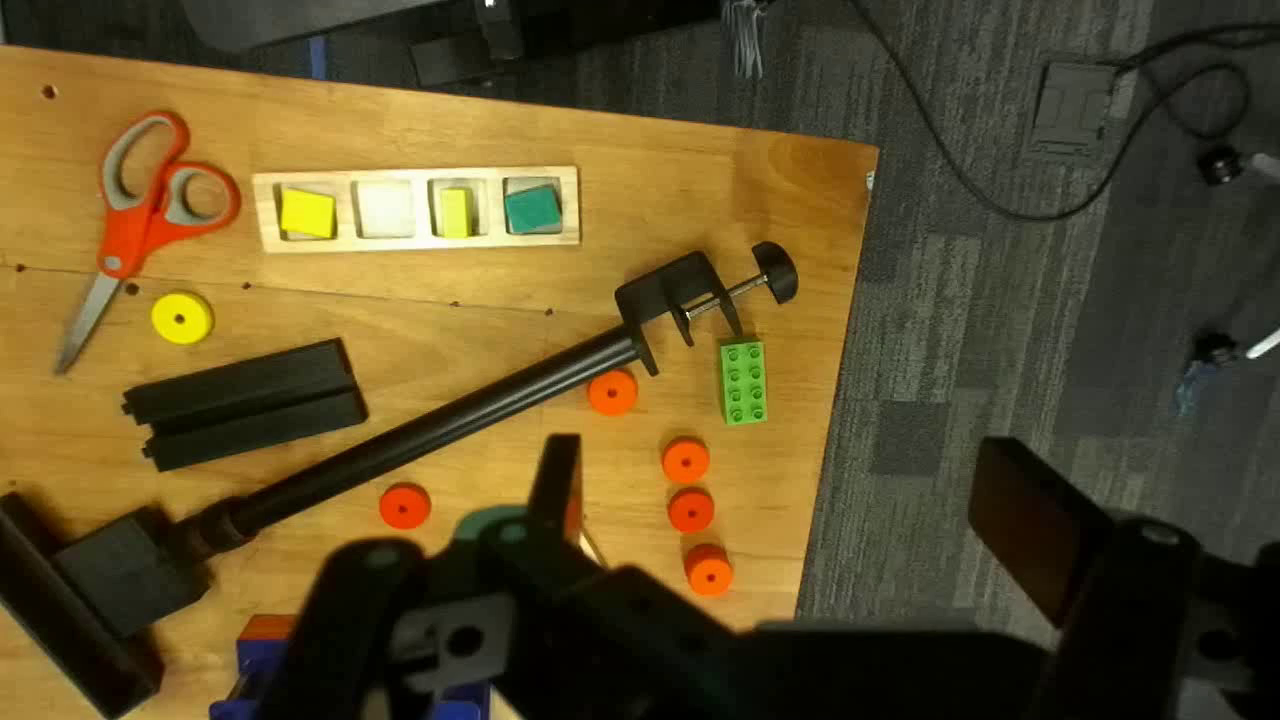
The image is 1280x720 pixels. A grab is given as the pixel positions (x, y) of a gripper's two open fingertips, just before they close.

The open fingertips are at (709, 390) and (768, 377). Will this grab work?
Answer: Yes

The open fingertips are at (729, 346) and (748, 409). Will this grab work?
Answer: No

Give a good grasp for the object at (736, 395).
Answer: [[704, 382], [773, 374]]

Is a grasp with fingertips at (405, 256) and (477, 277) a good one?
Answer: No

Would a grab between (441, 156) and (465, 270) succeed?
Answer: Yes

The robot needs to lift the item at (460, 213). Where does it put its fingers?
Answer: [[430, 213], [488, 214]]

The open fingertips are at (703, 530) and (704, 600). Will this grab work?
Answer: Yes

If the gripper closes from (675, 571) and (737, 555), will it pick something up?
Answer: Yes

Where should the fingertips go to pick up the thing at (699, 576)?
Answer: [[674, 576], [740, 555]]

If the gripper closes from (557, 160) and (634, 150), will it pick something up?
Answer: No

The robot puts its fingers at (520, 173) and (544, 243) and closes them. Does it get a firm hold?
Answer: Yes

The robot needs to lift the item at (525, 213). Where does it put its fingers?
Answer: [[525, 174], [542, 241]]

